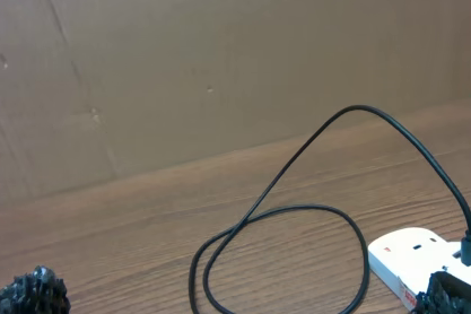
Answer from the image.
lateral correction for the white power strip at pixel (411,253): Right.
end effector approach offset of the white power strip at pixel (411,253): 177 mm.
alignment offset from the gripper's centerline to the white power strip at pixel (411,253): 138 mm right; 135 mm down.
